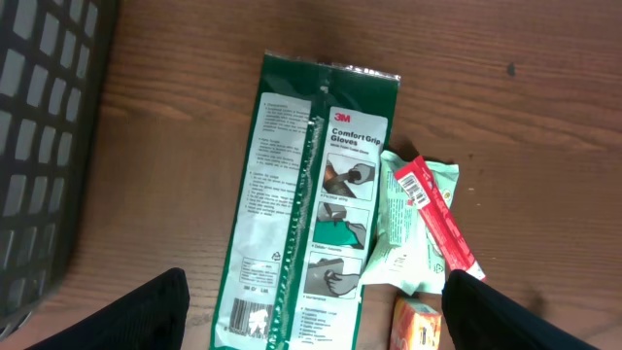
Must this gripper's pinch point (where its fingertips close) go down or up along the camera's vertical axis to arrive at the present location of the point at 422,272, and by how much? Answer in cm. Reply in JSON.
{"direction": "down", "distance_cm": 5.6}

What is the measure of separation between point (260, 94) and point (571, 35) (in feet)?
1.18

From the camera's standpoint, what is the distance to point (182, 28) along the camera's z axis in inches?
12.41

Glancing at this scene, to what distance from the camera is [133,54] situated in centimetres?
30.9

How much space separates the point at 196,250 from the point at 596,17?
0.51 meters

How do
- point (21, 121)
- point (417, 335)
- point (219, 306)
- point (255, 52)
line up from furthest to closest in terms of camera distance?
point (255, 52), point (219, 306), point (417, 335), point (21, 121)

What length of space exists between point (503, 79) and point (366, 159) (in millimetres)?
185

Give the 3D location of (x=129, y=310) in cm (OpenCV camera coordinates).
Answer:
(-4.2, 3.1, 7.2)

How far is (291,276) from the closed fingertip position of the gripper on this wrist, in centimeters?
20.5

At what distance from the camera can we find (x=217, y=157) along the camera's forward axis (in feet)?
1.01

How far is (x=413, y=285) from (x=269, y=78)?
24.3 centimetres

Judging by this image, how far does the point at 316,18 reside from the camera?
32.9 cm

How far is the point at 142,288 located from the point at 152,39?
1.005 feet

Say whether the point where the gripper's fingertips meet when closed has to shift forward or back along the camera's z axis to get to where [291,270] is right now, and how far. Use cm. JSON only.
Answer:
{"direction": "forward", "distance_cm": 19.6}

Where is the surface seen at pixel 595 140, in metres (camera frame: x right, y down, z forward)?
(0.315, -0.040, 0.349)

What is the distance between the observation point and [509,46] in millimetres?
348

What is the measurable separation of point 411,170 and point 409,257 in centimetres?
7.8

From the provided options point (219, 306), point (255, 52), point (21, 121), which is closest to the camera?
point (21, 121)

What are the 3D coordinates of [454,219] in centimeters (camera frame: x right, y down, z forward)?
(14.6, 4.5, 32.7)

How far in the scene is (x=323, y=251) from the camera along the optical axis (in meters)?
0.30

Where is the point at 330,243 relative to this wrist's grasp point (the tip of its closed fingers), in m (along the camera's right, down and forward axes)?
(0.017, 0.030, 0.203)

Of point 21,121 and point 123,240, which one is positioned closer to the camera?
point 21,121

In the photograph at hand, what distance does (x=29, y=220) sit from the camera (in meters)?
0.22

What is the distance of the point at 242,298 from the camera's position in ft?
0.94

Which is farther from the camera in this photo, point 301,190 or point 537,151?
point 537,151

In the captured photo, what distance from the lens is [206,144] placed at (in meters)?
0.31

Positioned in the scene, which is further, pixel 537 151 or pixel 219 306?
pixel 537 151
